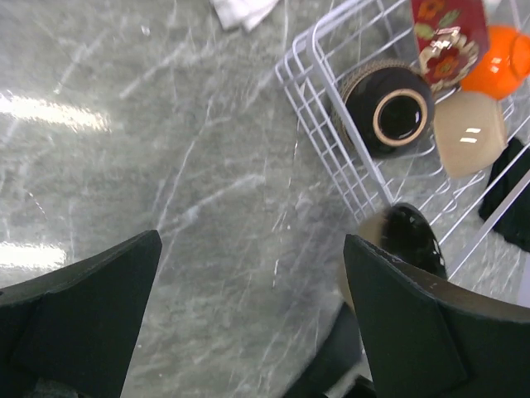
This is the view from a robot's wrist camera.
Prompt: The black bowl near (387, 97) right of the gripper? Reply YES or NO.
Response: YES

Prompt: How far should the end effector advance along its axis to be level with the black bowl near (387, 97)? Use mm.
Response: About 193 millimeters

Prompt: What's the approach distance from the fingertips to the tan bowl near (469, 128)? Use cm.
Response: About 22 centimeters

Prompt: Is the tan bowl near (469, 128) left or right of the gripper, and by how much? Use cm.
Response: Right by 24 centimeters

